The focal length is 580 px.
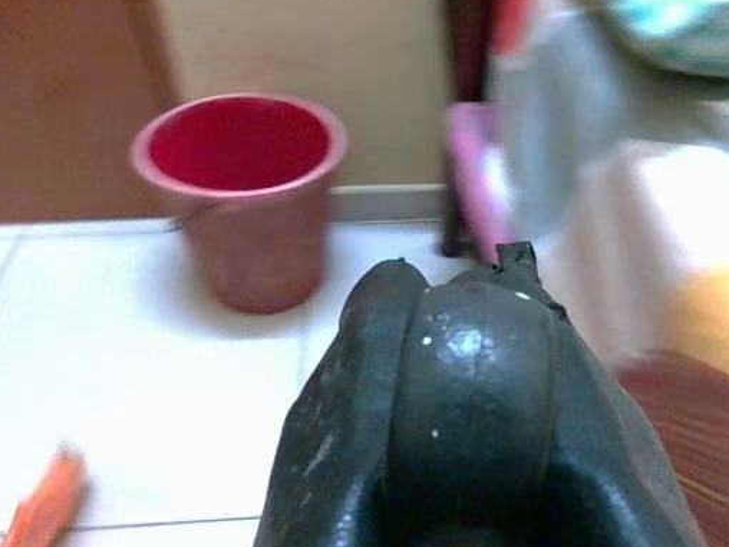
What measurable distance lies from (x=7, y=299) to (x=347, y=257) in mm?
604

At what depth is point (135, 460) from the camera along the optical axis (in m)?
0.865

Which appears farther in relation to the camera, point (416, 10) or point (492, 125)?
point (416, 10)

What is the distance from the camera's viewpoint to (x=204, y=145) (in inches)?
38.99

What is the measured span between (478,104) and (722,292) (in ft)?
1.886

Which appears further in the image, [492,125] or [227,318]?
[227,318]

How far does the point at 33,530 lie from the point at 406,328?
85.8cm

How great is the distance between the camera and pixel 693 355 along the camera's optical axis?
1.079 feet

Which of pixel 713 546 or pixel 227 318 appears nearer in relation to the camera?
pixel 713 546

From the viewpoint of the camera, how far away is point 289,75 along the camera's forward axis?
959mm

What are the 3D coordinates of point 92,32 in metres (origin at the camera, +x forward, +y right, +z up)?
(0.909, -0.417, 0.371)

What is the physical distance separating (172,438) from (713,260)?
773 millimetres

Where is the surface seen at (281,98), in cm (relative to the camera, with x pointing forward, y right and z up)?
(96.3, -13.4, 28.9)

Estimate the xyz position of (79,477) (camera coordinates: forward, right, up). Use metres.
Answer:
(0.838, -0.389, -0.278)

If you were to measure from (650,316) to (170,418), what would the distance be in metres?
0.738

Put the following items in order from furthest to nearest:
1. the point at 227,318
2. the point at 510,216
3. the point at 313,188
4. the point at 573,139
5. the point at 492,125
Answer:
the point at 227,318
the point at 313,188
the point at 492,125
the point at 510,216
the point at 573,139

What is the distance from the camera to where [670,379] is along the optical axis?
13.74 inches

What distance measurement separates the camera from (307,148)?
96.8 centimetres

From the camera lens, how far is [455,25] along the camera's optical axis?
83.7 centimetres

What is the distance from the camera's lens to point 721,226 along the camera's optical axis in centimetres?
34.3

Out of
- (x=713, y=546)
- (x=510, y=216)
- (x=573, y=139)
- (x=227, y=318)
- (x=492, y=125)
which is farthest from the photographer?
(x=227, y=318)

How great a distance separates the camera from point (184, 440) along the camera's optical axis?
0.881 m

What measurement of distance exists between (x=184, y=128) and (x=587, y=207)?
2.317 feet
